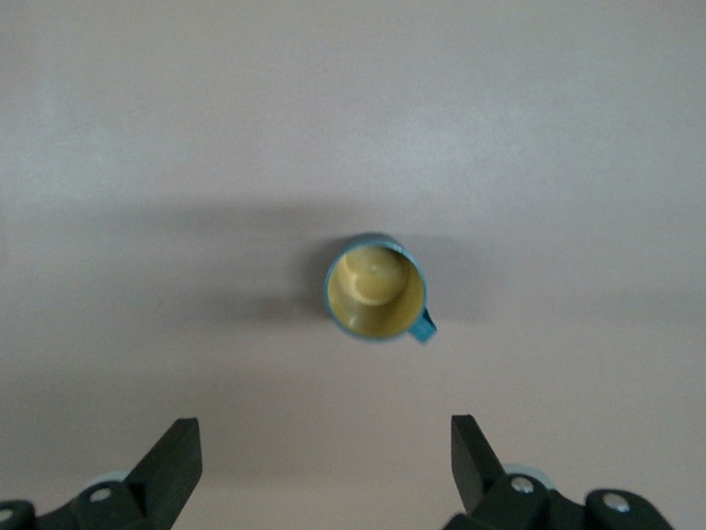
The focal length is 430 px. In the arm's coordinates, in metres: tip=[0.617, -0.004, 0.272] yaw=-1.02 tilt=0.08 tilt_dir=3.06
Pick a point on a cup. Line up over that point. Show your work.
Cup: at (376, 284)
Going straight down, the gripper lands at: (354, 277)
Gap right in the picture ≈ 0.023 m
Gap up in the picture ≈ -0.007 m
Picture right, in the arm's axes = (cos(yaw), sin(yaw)) = (cos(-1.02), sin(-1.02)) = (0.523, -0.852)
Picture up, in the arm's axes = (-sin(yaw), cos(yaw)) = (0.852, 0.523)
Move = gap right × picture right + gap up × picture up = 0.023 × (0.523, -0.852) + (-0.007) × (0.852, 0.523) = (0.006, -0.023) m
New position = tip + move = (0.617, -0.004) + (0.006, -0.023) = (0.623, -0.027) m
Length of the move = √(0.006² + (-0.023)²) = 0.024 m
Lined up before moving (within 0.02 m)? 0.024 ≥ 0.02, so no
